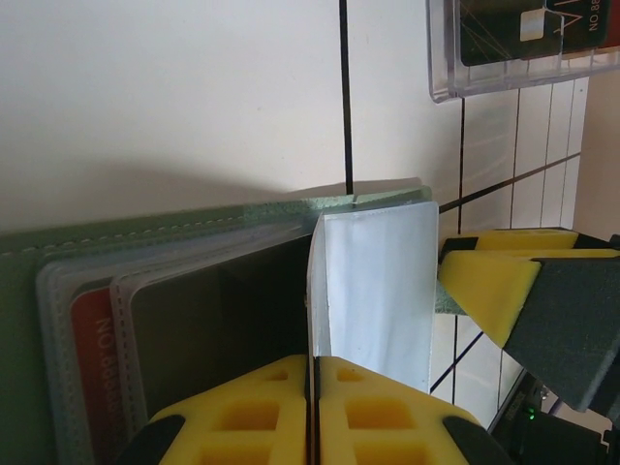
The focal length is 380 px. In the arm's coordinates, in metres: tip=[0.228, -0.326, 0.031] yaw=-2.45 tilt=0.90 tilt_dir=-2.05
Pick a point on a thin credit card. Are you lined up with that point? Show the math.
Thin credit card: pixel (511, 29)
Where the gripper would land if lowered straight down: (268, 354)
Gap right in the picture ≈ 0.118 m
Gap up in the picture ≈ 0.109 m
Picture right, in the arm's axes = (cos(yaw), sin(yaw)) = (cos(-2.45), sin(-2.45)) = (-0.770, -0.638)
Picture up, in the arm's axes = (-sin(yaw), cos(yaw)) = (0.638, -0.770)
Move = gap right × picture right + gap up × picture up = 0.118 × (-0.770, -0.638) + 0.109 × (0.638, -0.770) = (-0.021, -0.159) m
Goal = tip + move = (0.228, -0.326) + (-0.021, -0.159) = (0.207, -0.485) m
Distance to move = √((-0.021)² + (-0.159)²) = 0.160 m
Lined up (within 0.02 m)? 0.160 ≥ 0.02, so no
